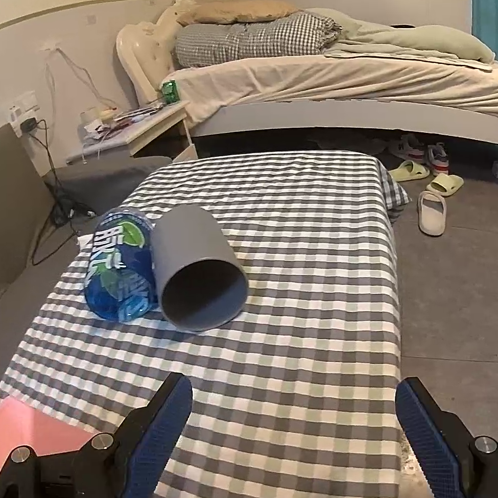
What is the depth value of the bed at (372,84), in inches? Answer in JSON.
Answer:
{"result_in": 43.0}
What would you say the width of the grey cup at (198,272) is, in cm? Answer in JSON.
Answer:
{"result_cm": 6.4}
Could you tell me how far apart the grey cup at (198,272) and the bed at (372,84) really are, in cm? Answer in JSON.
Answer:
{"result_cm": 125.3}
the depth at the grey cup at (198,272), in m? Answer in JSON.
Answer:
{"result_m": 0.293}
